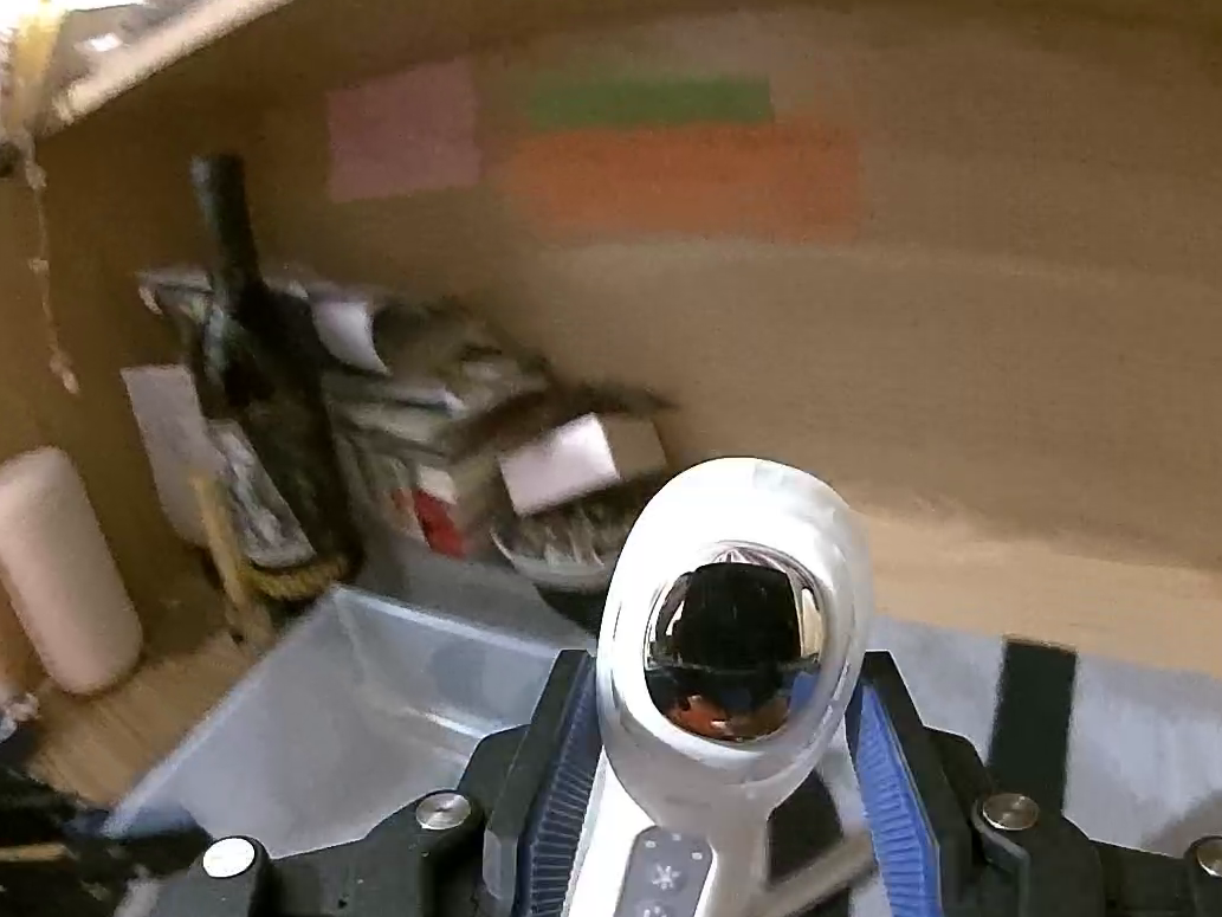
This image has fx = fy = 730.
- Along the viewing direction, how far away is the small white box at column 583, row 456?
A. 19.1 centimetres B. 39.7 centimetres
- B
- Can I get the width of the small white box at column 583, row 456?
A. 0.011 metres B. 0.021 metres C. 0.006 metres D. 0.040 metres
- D
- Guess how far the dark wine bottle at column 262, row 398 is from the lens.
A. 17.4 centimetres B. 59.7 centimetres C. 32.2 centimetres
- C
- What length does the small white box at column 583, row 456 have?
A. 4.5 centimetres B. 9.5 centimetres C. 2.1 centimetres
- B
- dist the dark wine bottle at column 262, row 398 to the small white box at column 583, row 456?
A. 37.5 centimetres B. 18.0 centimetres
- B
